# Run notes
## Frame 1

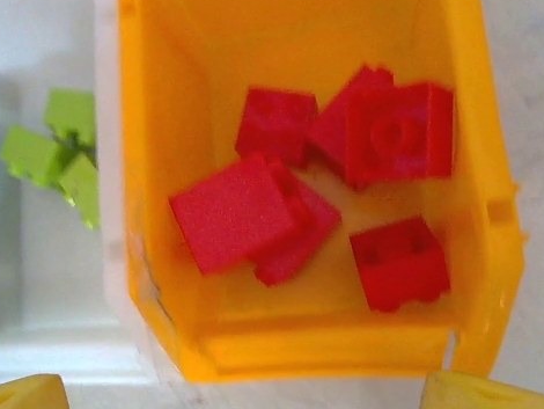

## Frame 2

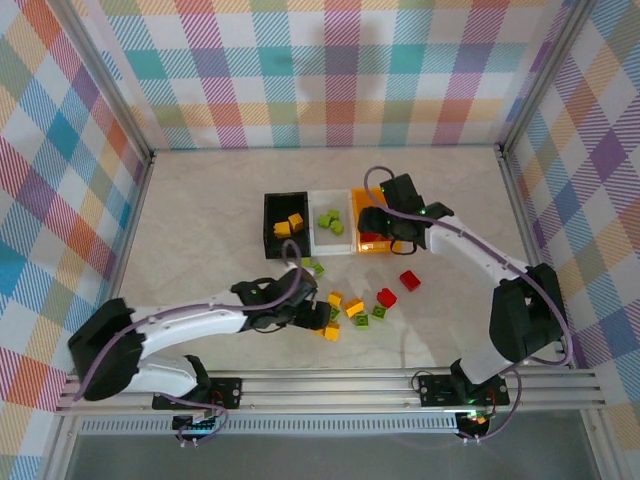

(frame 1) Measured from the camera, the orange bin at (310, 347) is seventeen centimetres away.
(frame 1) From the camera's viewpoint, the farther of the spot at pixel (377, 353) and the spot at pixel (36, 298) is the spot at pixel (36, 298).
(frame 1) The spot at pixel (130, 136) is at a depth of sixteen centimetres.
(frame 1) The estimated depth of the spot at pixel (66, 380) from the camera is twenty centimetres.
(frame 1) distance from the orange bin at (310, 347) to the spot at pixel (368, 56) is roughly fourteen centimetres
